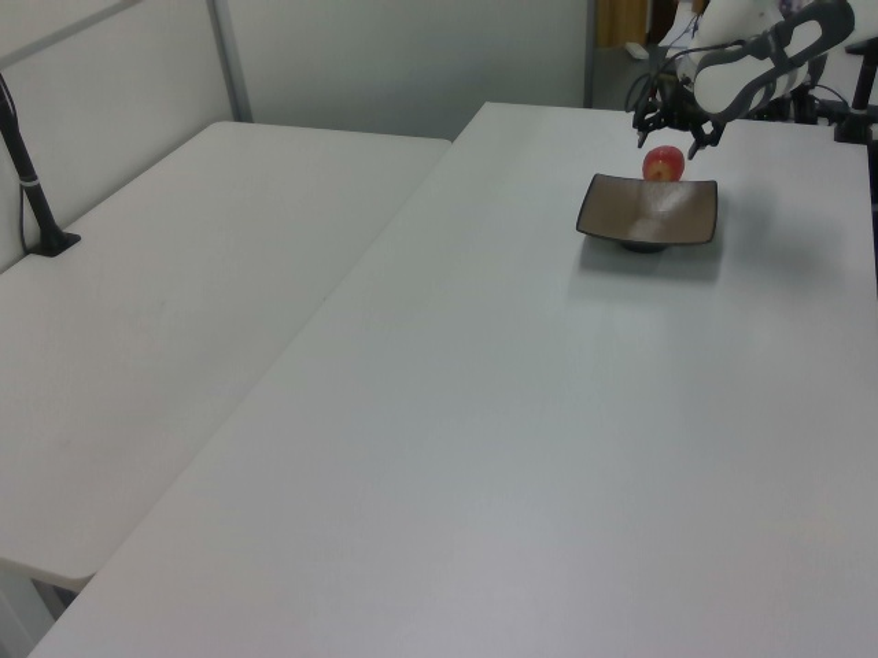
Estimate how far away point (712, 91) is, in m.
1.183
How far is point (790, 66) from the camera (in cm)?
109.2
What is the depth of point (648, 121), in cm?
146.3
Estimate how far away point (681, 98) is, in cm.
136.4
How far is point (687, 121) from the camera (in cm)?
142.1
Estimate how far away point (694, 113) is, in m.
1.372
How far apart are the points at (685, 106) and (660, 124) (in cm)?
7.0
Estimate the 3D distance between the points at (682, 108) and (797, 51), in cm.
30.5
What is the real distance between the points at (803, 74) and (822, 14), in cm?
19.1
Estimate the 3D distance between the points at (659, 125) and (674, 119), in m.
0.029
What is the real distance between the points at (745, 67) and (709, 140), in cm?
32.3
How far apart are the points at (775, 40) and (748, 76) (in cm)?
6.0
